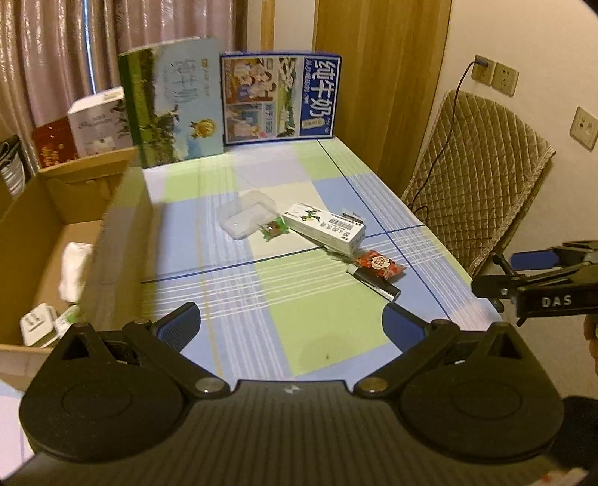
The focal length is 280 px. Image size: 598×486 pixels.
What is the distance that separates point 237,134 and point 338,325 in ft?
1.660

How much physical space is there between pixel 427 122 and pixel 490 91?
1.040 feet

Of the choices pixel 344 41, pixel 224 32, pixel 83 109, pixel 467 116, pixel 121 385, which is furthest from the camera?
pixel 224 32

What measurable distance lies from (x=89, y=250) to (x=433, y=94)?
3.614 ft

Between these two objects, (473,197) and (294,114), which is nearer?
(294,114)

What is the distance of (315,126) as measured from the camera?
26.37 inches

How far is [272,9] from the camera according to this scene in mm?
760

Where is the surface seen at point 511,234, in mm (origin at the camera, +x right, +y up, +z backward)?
(680, 4, -663)

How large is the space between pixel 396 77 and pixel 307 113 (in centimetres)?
37.9

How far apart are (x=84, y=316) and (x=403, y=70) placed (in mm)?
981

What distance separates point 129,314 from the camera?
27.8cm

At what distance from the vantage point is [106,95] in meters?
0.439

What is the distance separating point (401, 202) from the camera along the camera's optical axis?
518 millimetres

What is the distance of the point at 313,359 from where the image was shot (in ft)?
0.951

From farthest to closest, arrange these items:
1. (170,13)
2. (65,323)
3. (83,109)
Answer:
(170,13)
(83,109)
(65,323)

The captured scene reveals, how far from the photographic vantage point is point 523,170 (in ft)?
1.769

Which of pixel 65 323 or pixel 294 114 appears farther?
pixel 294 114

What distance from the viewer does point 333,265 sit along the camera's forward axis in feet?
1.298

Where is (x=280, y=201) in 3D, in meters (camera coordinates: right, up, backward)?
(-0.022, 0.061, -0.495)

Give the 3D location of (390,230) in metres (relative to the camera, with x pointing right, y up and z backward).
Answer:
(0.168, 0.009, -0.458)

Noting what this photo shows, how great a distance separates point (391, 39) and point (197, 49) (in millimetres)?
578

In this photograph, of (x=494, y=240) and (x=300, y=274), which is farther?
(x=494, y=240)

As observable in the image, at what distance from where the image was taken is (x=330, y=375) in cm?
27.6
